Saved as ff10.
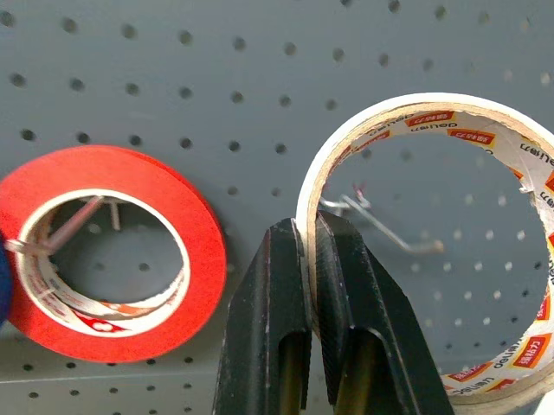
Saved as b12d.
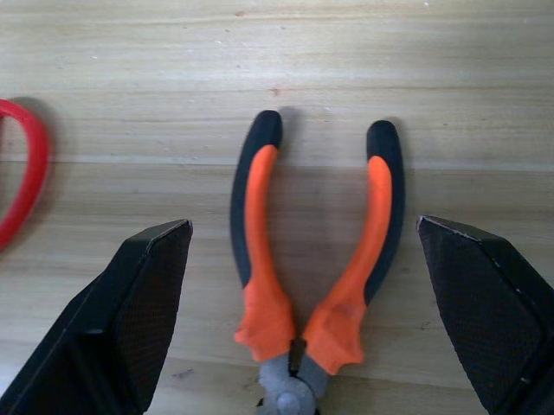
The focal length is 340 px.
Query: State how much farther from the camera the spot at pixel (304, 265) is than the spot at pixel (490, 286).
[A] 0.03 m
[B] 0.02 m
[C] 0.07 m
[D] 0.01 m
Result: [C]
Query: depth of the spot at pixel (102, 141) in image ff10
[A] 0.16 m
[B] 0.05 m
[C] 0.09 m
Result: [A]
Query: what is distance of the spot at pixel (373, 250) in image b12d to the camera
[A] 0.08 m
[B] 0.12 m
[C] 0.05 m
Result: [B]
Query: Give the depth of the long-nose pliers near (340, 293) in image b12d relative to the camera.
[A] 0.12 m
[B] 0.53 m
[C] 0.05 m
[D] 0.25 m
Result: [A]
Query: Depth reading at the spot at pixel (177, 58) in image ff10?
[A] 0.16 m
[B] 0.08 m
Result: [A]
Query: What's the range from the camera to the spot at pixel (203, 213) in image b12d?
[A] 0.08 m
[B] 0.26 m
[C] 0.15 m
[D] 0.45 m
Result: [C]
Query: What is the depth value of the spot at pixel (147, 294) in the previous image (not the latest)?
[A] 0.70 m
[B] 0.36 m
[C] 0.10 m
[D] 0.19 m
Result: [D]
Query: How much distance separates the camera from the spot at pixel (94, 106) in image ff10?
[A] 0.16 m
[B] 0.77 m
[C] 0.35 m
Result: [A]
